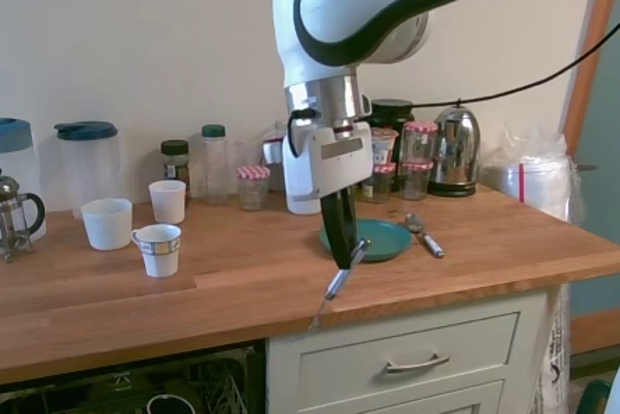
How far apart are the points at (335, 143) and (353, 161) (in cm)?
5.0
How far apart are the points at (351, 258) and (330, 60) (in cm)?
25.0
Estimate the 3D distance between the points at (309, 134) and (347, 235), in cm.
14.8
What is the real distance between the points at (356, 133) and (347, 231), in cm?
12.7
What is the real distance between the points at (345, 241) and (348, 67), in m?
0.199
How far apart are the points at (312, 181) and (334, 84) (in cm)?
11.8
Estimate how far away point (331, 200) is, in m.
0.656
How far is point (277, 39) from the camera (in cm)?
63.7
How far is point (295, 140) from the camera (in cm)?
58.7
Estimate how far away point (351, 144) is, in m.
0.691
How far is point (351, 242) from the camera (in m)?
0.691
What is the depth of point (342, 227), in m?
0.666
